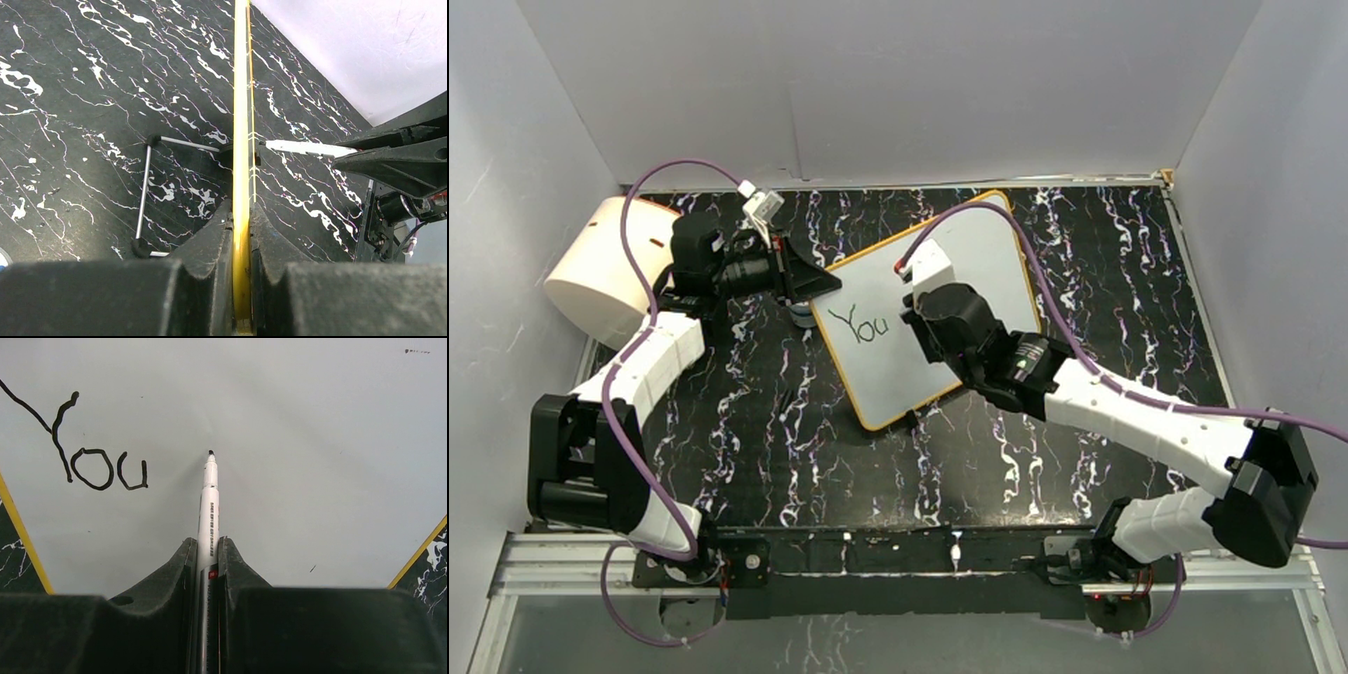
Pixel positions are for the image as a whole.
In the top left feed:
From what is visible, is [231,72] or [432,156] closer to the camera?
[432,156]

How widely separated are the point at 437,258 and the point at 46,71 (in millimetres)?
816

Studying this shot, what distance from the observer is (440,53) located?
0.615 meters

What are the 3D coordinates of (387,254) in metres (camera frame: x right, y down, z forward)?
(0.312, 0.165, 0.548)

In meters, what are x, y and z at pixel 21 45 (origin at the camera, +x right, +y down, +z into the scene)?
(-0.237, -0.143, 0.370)

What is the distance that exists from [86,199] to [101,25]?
0.862 ft

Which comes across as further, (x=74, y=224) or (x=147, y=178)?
(x=147, y=178)

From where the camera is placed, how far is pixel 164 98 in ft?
1.461

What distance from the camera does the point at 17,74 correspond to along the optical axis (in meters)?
0.354

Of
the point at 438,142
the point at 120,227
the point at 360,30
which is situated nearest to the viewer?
the point at 438,142

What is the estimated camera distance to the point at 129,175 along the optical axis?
366mm

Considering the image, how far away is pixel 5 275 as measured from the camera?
0.034 metres

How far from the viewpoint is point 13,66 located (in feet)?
1.163

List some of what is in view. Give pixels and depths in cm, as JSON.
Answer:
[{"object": "marker", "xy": [305, 148], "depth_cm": 23.8}]

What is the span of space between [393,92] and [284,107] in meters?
0.330

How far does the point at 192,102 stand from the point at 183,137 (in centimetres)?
7.0

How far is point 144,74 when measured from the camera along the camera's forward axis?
1.461 ft

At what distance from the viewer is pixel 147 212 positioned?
1.175ft
